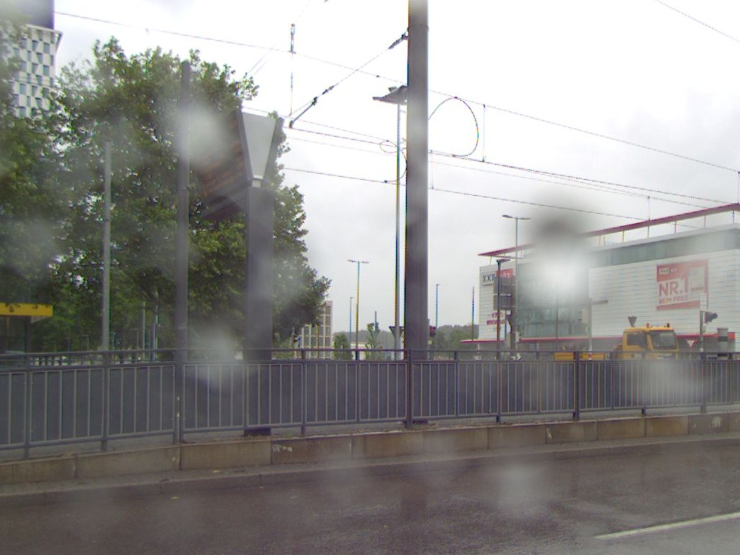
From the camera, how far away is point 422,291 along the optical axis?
9807 mm

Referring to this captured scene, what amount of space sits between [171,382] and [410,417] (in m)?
2.99

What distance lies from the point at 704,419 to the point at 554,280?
68906mm

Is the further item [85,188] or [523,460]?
[85,188]

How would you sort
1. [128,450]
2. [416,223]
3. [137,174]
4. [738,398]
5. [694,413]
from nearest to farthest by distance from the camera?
1. [128,450]
2. [416,223]
3. [694,413]
4. [738,398]
5. [137,174]

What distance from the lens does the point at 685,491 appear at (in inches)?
465

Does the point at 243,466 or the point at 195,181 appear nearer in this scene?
the point at 243,466

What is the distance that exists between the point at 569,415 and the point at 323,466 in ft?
13.4

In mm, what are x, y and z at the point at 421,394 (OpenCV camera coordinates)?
(646, 1406, 9216)

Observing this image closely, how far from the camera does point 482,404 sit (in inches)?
381

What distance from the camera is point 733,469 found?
40.8 ft

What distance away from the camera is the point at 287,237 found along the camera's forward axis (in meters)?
40.6

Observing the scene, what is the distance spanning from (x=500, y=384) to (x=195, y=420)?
4199 millimetres

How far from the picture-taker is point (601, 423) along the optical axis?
1059cm

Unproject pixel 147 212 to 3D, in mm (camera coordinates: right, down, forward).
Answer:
(-10415, -2893, 35727)

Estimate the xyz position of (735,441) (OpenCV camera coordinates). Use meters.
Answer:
(5.66, 2.42, 11.13)

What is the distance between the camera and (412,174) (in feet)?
32.6

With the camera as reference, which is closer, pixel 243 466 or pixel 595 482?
pixel 243 466

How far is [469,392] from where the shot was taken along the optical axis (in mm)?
9647

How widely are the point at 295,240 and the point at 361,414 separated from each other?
32.1 m

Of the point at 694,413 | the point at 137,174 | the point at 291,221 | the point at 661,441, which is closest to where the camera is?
the point at 661,441

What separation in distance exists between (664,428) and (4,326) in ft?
167

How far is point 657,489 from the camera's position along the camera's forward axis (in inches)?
439
